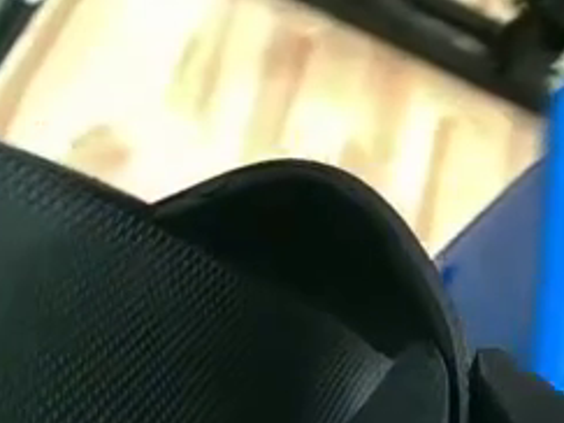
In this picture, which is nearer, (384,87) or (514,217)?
(514,217)

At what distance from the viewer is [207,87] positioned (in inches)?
22.93

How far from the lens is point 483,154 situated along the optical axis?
633 millimetres

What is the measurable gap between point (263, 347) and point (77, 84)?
0.44m

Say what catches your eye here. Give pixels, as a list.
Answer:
- strap [316, 275]

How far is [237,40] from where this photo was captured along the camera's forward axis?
613mm

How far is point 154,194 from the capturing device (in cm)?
52.8

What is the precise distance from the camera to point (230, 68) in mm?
598

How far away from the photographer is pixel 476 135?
640mm

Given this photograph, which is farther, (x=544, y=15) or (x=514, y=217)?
(x=544, y=15)

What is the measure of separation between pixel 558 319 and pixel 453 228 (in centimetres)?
27.0

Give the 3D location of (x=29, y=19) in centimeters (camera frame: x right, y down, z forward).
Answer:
(-17.2, -13.2, 56.4)

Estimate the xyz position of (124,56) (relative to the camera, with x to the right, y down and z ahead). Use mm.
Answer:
(-110, -110, 573)

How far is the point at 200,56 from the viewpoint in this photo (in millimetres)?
594

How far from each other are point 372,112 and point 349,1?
107 mm

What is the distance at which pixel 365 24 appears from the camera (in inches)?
25.93

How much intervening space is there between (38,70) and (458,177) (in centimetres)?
32.0
